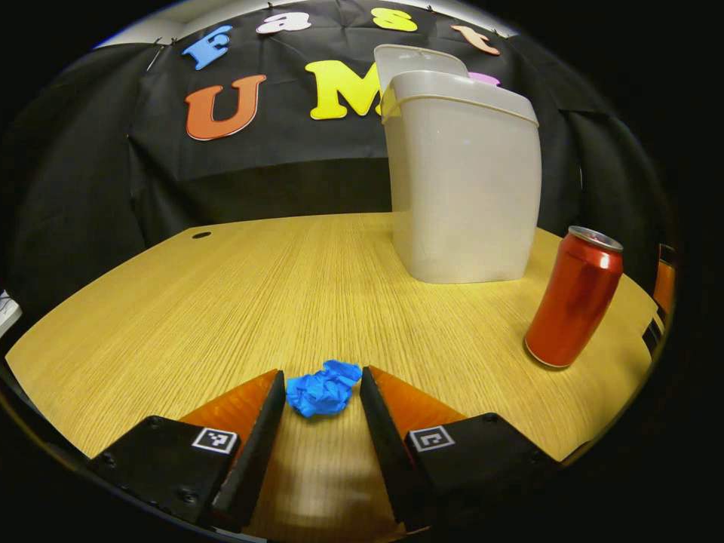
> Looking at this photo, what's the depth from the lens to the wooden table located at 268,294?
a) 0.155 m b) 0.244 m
b
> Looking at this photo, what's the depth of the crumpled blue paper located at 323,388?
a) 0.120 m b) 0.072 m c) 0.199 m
a
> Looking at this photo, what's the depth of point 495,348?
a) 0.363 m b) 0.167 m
b
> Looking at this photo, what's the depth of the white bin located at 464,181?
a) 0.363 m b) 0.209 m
b
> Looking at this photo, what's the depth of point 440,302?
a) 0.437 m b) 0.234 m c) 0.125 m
b
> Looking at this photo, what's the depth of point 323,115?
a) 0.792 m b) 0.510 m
b
